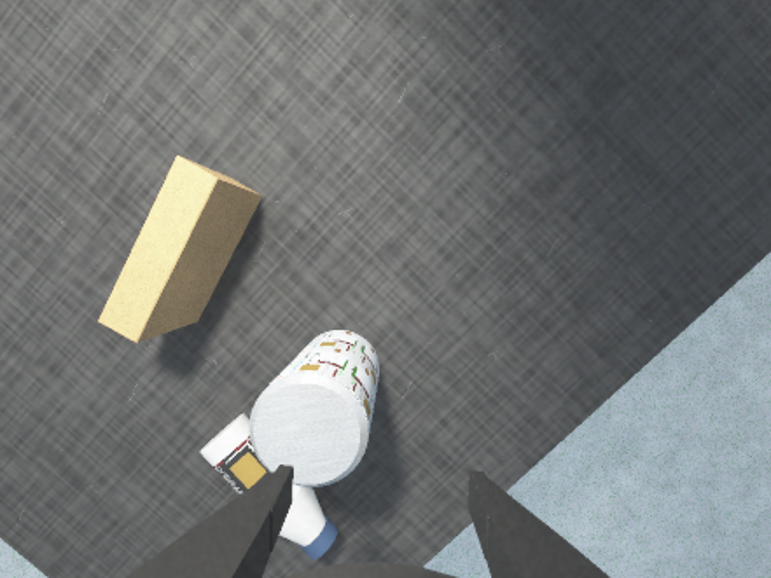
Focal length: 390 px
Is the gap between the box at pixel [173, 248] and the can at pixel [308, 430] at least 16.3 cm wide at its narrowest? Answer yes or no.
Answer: No.
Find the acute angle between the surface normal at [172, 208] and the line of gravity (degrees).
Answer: 0
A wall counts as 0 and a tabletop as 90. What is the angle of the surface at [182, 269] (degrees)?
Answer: 1
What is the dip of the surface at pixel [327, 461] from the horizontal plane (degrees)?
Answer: 0
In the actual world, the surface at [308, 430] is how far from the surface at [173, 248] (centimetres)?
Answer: 14.1
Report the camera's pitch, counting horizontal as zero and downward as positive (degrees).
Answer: 84
